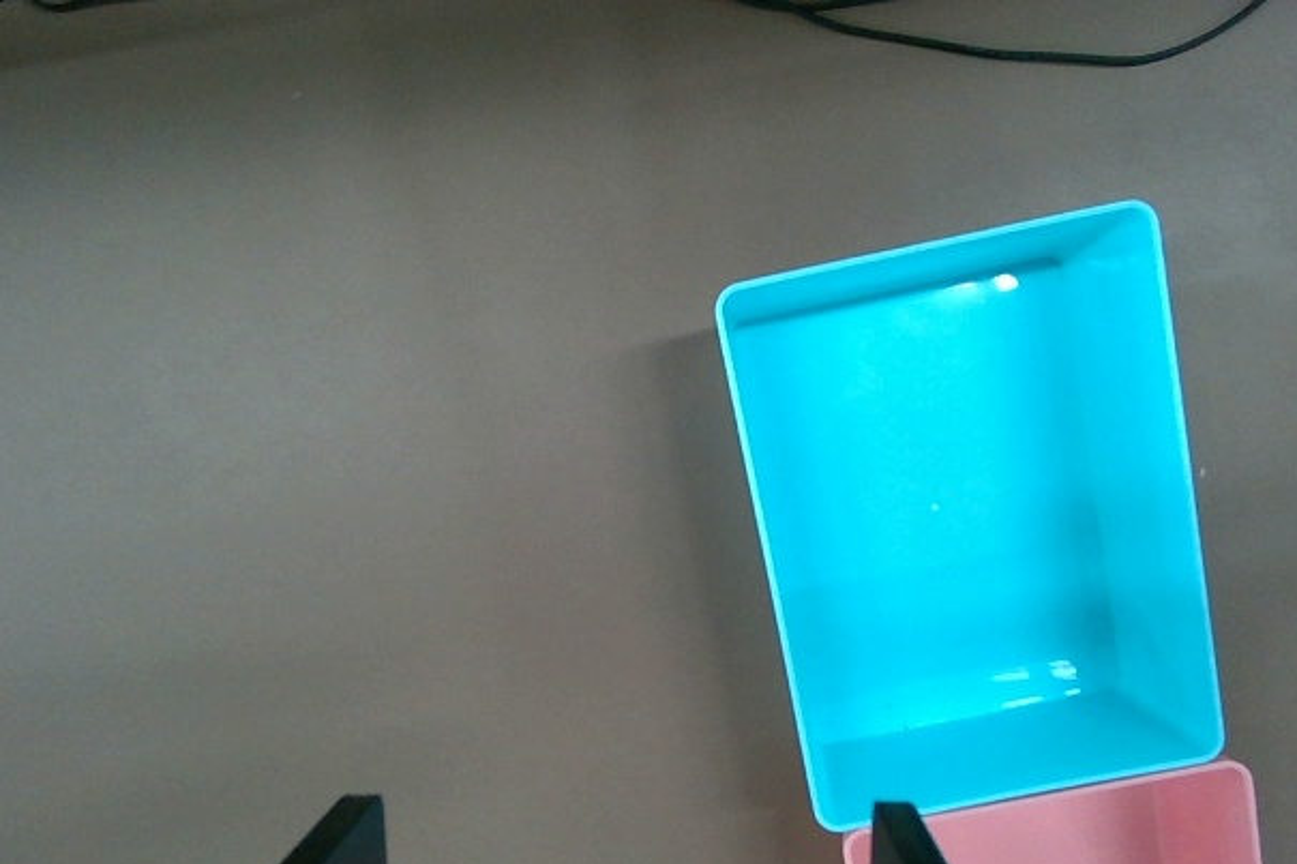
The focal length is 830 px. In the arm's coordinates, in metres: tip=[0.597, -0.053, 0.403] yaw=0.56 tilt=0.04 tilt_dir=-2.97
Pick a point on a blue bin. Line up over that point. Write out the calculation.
Blue bin: pixel (959, 406)
Where the gripper would land: (690, 547)
Error right in the image ≈ 0.178 m
Error up in the image ≈ 0.092 m
Image right, in the arm's axes = (cos(yaw), sin(yaw)) = (cos(0.56), sin(0.56)) = (0.847, 0.531)
Image up, in the arm's axes = (-sin(yaw), cos(yaw)) = (-0.531, 0.847)
Move = error right × image right + error up × image up = 0.178 × (0.847, 0.531) + 0.092 × (-0.531, 0.847) = (0.102, 0.172) m
Goal = tip + move = (0.597, -0.053) + (0.102, 0.172) = (0.699, 0.119) m
Distance to move = √(0.102² + 0.172²) = 0.200 m
Lined up already (within 0.02 m)? 0.200 ≥ 0.02, so no
